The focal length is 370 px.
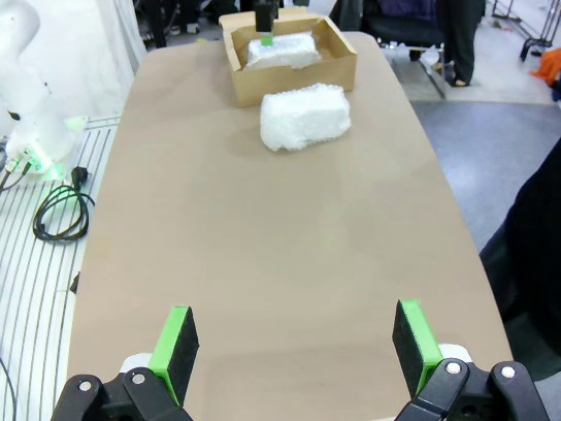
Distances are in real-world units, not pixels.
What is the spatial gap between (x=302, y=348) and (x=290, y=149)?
329mm

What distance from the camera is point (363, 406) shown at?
392mm

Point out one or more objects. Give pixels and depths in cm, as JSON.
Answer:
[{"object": "open brown cardboard box", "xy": [299, 74], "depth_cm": 68.4}]

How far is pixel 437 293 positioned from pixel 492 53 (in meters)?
2.96

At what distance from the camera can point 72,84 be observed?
5.735 ft

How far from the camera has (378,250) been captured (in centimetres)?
51.8

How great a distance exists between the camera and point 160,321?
466 millimetres

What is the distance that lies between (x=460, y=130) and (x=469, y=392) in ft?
7.27

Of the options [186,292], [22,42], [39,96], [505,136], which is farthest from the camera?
[505,136]

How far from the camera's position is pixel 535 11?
308.4 cm

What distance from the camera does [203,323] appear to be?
18.25 inches

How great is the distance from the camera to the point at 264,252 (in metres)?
0.52

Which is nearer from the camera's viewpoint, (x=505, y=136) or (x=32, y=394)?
(x=32, y=394)

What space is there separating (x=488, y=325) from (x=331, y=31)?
0.66 m

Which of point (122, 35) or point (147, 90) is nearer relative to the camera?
point (147, 90)

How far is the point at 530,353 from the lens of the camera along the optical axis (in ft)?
1.87

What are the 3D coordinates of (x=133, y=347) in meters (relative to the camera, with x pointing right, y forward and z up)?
(-0.192, 0.444, -0.178)

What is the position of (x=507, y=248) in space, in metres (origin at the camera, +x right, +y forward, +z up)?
(0.440, 0.634, -0.074)
